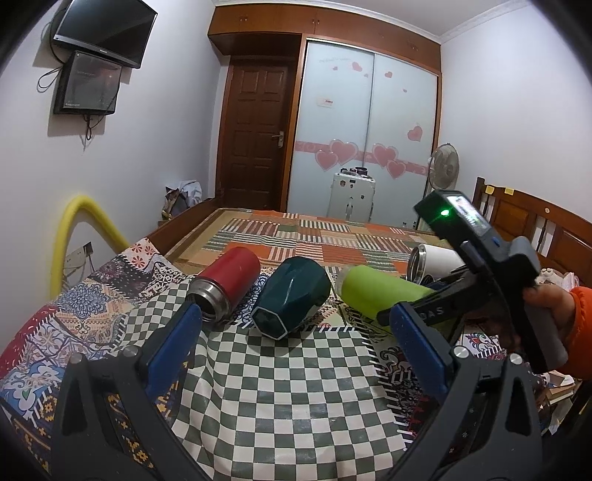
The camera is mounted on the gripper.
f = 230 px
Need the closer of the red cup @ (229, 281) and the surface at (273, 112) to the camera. The red cup @ (229, 281).
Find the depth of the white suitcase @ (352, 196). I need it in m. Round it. 1.8 m.
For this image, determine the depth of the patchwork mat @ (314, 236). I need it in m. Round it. 1.1 m.
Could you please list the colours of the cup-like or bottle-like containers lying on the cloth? Red, dark teal, lime green and white.
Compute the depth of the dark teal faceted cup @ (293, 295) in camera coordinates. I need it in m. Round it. 0.2 m.
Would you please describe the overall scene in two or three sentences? This is an indoor room with pale walls, a brown door and a wardrobe with sliding doors decorated with hearts. In the foreground, several containers lie on patterned cloths between the gripper's jaws. On the right, a hand holds a dark device with a green light.
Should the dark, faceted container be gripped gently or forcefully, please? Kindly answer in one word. Gently
